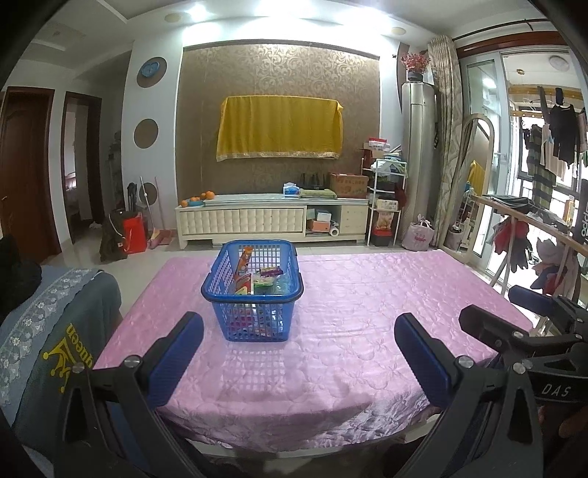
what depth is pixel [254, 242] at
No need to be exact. Close to 569 millimetres.
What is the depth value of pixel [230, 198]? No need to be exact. Roughly 1847 millimetres.
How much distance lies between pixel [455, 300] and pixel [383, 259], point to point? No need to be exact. Roughly 321 millimetres.
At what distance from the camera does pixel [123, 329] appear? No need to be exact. Approximately 375 millimetres.
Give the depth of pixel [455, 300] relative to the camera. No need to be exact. 529 millimetres from the camera.
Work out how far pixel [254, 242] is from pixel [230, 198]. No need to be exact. Approximately 1417 millimetres.
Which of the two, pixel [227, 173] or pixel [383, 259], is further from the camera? Pixel [227, 173] is the more distant one.
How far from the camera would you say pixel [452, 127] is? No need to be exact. It's roughly 1518 millimetres from the lens.
